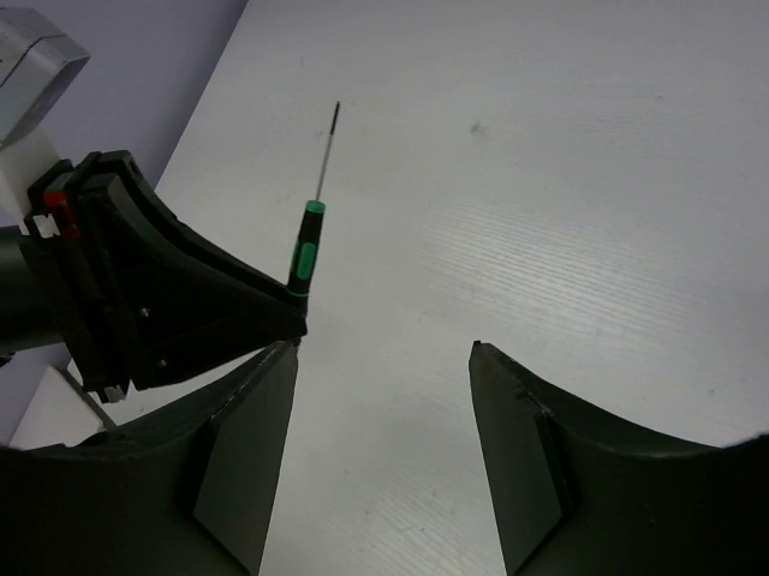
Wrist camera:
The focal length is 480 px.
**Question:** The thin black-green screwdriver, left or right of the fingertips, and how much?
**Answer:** 37 mm left

